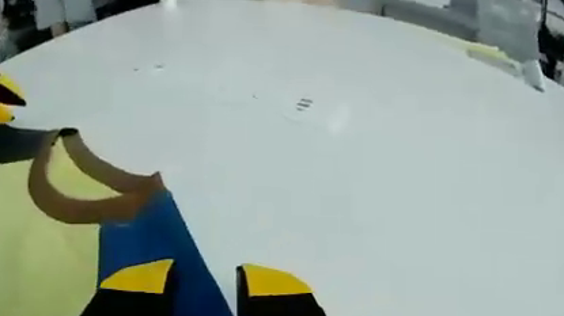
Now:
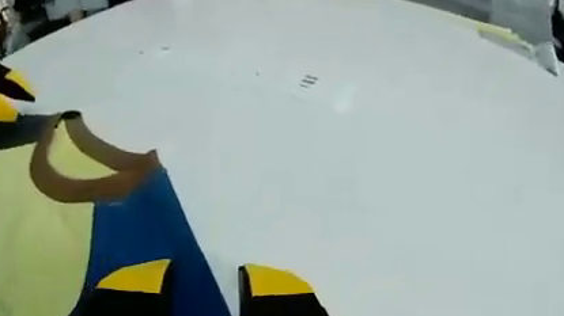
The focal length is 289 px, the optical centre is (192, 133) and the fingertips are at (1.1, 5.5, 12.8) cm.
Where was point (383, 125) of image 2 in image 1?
[376, 147]
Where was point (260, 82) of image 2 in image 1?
[256, 103]
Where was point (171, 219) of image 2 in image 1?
[178, 239]
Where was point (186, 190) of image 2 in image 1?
[190, 212]
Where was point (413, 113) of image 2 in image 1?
[405, 135]
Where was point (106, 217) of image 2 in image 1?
[112, 240]
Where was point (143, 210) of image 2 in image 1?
[149, 233]
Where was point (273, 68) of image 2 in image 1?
[269, 87]
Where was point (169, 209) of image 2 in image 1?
[175, 231]
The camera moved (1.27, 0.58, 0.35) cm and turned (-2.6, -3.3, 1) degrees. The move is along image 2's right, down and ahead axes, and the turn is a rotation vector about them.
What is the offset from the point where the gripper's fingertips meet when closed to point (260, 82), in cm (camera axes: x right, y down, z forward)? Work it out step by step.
In image 1: (256, 103)
Lens distortion: small
With the camera's turn undone = (256, 103) rotated by (2.6, 3.3, -1) degrees = (273, 88)
Shift in x = 273 − 260 = 13 px
Pixels from centre = 273 − 192 = 81 px
Depth = (focal length × move right − pixels from centre × move ahead) ÷ shift = (289 × 1.27 − 81 × 0.35) ÷ 13 = (367.03 − 28.35) ÷ 13 = 338.68 ÷ 13 = 26.1 cm
Right of the camera ≈ 6.3 cm
Down from the camera ≈ -4.8 cm
Offset = (right, down, depth) − fingertips = (6.3, -4.8, 26.1) − (1.1, 5.5, 12.8) = (5.2, -10.3, 13.3) cm
Is that point where the fingertips would close? no
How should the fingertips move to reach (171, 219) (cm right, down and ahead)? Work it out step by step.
In image 1: (178, 239)
Lens distortion: small
With the camera's turn undone = (178, 239) rotated by (2.6, 3.3, -1) degrees = (196, 224)
Shift in x = 196 − 171 = 25 px
Pixels from centre = 196 − 192 = 4 px
Depth = (focal length × move right − pixels from centre × move ahead) ÷ shift = (289 × 1.27 − 4 × 0.35) ÷ 25 = (367.03 − 1.4) ÷ 25 = 365.63 ÷ 25 = 14.6 cm
Right of the camera ≈ -1.1 cm
Down from the camera ≈ 4.5 cm
Offset = (right, down, depth) − fingertips = (-1.1, 4.5, 14.6) − (1.1, 5.5, 12.8) = (-2.2, -1.0, 1.8) cm
Is that point where the fingertips would close? no
